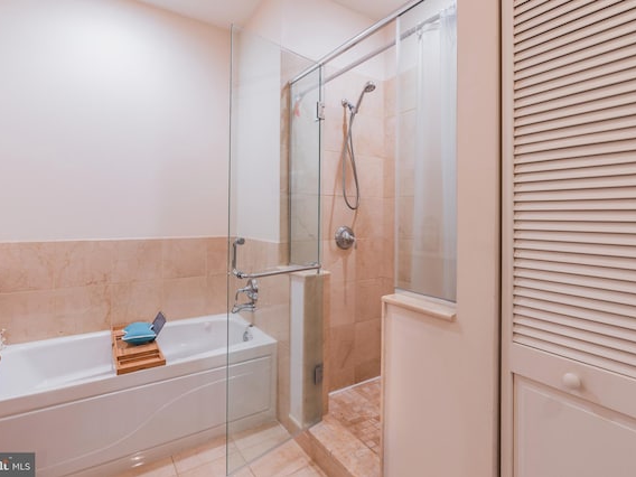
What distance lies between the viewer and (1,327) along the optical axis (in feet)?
6.42

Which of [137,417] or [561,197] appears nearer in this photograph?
[561,197]

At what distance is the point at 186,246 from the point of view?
2.53 m

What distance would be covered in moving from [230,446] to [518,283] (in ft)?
5.14

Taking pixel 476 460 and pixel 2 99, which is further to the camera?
pixel 2 99

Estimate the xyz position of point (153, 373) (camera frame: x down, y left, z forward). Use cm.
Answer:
(76, 93, 179)

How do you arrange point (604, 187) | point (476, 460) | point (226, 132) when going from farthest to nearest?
point (226, 132) → point (476, 460) → point (604, 187)

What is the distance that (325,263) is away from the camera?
2235mm

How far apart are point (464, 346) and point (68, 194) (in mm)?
2482

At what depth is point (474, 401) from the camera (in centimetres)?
100

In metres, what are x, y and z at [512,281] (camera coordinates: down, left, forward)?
(0.12, -0.56, 0.92)

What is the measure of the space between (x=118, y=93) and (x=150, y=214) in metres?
0.87

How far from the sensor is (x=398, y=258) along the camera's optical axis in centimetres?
135

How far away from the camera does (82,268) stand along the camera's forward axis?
2.16 metres

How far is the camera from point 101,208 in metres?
2.22

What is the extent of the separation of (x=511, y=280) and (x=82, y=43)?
283cm

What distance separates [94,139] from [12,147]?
0.43 metres

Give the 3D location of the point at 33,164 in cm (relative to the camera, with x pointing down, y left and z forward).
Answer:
(-47, 181, 201)

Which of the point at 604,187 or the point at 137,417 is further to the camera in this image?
the point at 137,417

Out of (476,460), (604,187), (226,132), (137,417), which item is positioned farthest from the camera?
(226,132)

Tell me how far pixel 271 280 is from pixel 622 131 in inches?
60.2

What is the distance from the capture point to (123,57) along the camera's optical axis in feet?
7.41

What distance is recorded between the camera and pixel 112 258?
7.40ft
